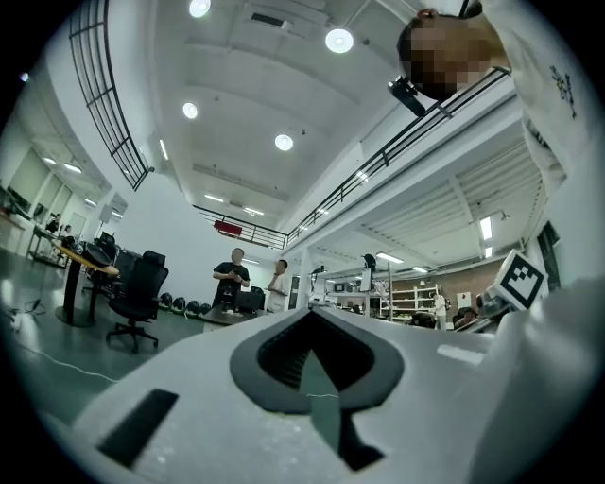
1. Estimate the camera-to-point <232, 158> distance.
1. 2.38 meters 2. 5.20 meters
2
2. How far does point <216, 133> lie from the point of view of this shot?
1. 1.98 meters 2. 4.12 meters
2
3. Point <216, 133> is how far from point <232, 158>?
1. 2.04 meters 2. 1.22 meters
2
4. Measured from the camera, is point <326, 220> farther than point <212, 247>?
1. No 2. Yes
1
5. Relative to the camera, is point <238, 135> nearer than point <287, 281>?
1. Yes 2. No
2
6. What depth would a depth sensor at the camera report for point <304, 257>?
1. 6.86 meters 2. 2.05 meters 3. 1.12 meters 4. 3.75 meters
4
